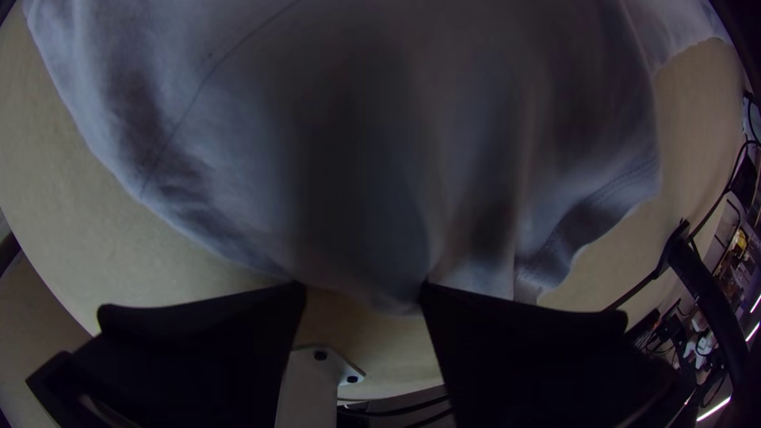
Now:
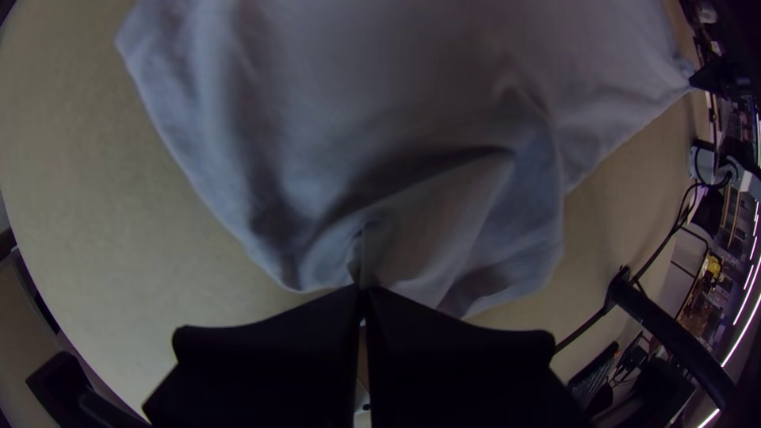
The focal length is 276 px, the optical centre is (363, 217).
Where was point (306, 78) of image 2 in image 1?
out of view
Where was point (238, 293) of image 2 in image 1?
[157, 247]
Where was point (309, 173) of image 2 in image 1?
[183, 65]
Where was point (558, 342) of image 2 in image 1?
[602, 309]
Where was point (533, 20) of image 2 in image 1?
out of view
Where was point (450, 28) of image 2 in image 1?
out of view
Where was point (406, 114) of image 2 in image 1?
out of view
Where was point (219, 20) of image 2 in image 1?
out of view
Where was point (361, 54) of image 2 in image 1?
out of view
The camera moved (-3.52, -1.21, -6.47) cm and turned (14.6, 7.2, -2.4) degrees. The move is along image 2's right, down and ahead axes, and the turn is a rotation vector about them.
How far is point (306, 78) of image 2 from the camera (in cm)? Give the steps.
In image 1: out of view, so can't triangulate
Estimated depth ≈ 11.3 cm
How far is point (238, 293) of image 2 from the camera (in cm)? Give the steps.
In image 1: (157, 247)
Lens distortion: too large to triangulate
Estimated depth ≈ 14.7 cm
